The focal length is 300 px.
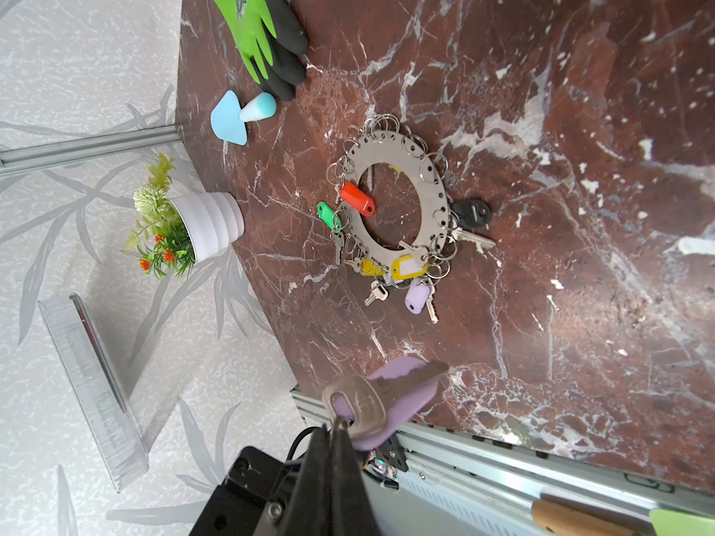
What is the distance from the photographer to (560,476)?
0.297 metres

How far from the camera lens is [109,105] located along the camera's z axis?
0.596 metres

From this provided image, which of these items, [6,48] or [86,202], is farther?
[86,202]

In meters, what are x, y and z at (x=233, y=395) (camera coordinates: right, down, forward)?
(-0.319, 0.306, 0.737)

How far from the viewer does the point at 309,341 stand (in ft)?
1.967

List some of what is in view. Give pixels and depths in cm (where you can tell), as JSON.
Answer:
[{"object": "table", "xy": [604, 222], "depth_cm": 20.4}, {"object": "lilac key", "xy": [413, 404]}, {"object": "keyring", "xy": [374, 144]}]

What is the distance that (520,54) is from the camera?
20.0 cm

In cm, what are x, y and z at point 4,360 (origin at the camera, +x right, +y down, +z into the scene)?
(-68.8, 16.8, 51.3)

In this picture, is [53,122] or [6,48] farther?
[53,122]

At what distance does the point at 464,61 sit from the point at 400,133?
7.1cm

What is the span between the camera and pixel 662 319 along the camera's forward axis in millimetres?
203

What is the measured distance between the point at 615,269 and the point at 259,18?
0.387m

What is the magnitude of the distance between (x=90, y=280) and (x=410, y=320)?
2.321ft

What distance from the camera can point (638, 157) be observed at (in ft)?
0.600

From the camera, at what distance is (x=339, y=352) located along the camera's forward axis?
1.720 ft

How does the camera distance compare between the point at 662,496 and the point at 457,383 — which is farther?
the point at 457,383

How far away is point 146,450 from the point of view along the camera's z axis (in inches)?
21.85

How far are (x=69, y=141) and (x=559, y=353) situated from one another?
3.097ft
